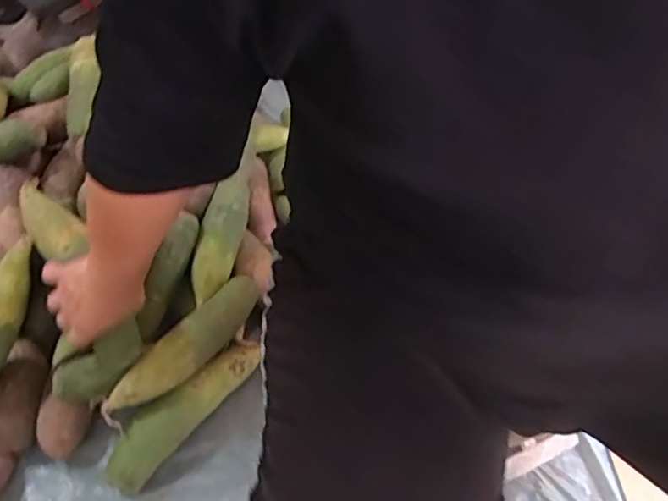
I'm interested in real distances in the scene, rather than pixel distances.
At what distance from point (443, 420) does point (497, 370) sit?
50 mm

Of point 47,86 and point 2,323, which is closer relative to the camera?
point 2,323

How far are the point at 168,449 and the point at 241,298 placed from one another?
0.19 m

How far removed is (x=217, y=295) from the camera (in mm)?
710

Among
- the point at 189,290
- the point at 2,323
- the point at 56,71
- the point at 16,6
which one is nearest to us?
the point at 2,323

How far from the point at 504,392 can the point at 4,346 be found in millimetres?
551

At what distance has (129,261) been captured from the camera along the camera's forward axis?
1.554 feet

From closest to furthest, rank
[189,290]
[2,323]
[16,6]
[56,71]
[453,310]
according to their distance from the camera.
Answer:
[453,310] → [2,323] → [189,290] → [56,71] → [16,6]

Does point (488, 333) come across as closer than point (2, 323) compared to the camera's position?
Yes

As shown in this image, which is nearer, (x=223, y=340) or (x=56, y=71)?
(x=223, y=340)

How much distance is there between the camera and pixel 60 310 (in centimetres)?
60.6

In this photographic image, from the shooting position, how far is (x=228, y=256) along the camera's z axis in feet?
2.48

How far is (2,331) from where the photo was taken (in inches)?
24.81

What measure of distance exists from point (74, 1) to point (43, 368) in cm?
99.7

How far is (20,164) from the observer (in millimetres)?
757

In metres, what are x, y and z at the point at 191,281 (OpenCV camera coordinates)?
(-0.187, 0.041, 0.752)

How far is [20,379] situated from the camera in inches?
26.69

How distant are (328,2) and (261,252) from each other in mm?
609

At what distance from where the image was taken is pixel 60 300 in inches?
23.51

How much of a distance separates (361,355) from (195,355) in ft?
1.24

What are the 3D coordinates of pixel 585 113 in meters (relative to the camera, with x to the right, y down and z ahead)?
(0.107, -0.058, 0.243)

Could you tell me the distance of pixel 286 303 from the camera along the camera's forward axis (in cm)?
41.7

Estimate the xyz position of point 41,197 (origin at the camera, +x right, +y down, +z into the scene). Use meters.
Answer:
(-0.342, -0.062, 0.668)
